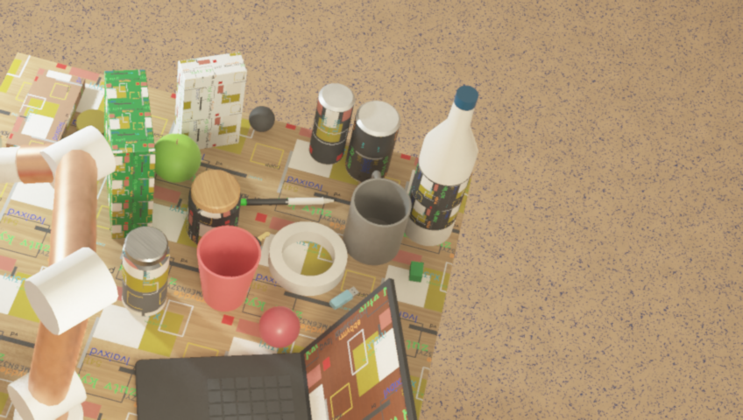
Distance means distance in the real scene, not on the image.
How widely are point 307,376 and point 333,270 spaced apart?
0.571ft

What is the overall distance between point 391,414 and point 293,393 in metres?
0.209

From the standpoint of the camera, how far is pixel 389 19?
362.3 centimetres

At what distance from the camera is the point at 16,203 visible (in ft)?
6.710

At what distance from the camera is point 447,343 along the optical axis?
121.82 inches

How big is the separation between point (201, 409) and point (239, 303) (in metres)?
0.171

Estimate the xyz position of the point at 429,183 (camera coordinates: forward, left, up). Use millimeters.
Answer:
(1995, -81, 37)

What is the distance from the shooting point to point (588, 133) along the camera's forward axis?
3.501 metres

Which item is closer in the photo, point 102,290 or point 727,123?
point 102,290

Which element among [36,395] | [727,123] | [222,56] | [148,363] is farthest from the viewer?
[727,123]

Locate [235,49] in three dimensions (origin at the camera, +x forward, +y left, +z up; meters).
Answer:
(3.490, 0.330, 0.389)

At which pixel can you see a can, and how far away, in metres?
(372, 140), 2.071 metres

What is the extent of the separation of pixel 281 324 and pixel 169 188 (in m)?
0.304

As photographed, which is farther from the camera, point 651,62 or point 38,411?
point 651,62

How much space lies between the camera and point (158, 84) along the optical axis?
11.126 feet

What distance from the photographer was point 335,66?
350.7cm

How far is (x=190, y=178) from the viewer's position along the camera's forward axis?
6.859 feet

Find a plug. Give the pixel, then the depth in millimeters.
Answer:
[343, 297], 2022 millimeters

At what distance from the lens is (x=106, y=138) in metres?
2.006
